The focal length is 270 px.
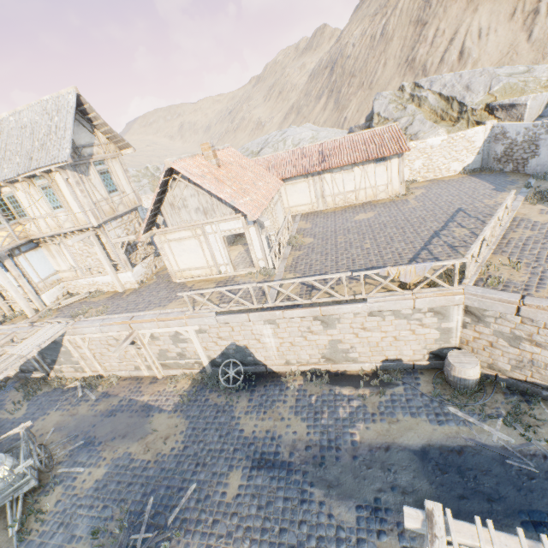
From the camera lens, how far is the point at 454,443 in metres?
8.20

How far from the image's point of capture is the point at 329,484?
8.02m

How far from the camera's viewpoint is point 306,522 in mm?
7375

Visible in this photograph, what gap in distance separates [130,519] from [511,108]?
3026cm

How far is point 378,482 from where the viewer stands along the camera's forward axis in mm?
7785

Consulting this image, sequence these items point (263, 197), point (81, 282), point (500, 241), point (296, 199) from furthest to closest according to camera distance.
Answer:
point (296, 199) → point (81, 282) → point (263, 197) → point (500, 241)

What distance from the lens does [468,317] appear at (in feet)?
30.2

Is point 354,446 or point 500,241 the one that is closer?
point 354,446

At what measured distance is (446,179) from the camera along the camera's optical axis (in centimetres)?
2061

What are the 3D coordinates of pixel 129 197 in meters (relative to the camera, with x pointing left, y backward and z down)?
(8.66, -16.44, -4.60)

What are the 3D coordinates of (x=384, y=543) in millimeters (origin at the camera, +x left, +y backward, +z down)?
(-2682, -6680, 6565)

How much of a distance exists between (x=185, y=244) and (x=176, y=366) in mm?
6076

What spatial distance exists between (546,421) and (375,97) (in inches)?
1216

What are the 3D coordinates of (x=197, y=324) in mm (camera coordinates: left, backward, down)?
(3254, -11633, 2127)

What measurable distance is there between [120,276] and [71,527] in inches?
431

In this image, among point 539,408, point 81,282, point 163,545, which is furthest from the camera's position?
point 81,282

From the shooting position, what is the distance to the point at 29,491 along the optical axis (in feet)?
32.9

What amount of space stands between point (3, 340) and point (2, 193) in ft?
24.5

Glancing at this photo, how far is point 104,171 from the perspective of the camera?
14852 mm

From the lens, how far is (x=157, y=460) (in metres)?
9.91

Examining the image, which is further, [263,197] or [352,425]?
[263,197]

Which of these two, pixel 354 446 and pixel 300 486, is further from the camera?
pixel 354 446

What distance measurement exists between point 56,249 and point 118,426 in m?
10.9
